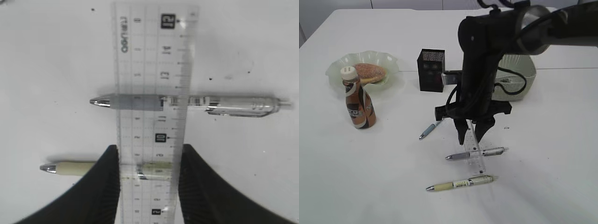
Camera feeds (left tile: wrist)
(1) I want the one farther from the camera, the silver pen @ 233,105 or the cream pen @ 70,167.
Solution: the cream pen
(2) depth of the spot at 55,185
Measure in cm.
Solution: 22.2 centimeters
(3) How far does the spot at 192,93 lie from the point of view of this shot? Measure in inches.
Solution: 6.9 inches
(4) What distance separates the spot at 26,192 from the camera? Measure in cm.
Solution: 22.9 centimeters
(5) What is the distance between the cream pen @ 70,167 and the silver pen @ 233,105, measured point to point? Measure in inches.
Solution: 5.7 inches
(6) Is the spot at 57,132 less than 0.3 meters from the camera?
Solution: yes
